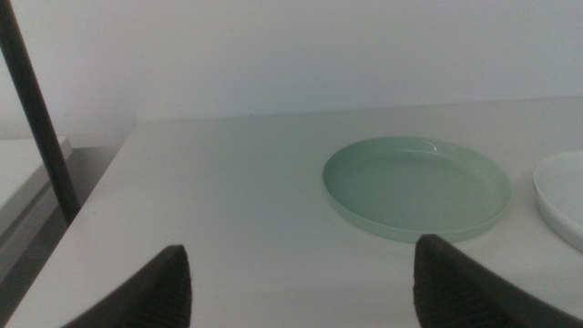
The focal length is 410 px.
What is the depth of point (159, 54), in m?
0.581
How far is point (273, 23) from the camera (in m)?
0.564
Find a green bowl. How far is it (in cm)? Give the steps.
Position in the image: (416, 186)
Edges: (326, 189), (510, 189)
Span in the image = 510 - 326 = 184 px
True span ≈ 17.9 cm
Depth = focal length · true span / span in the image = 410 · 17.9 / 184 = 39.9 cm
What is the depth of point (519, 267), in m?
0.330
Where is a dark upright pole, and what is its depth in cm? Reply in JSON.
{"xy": [37, 118], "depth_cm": 37.2}
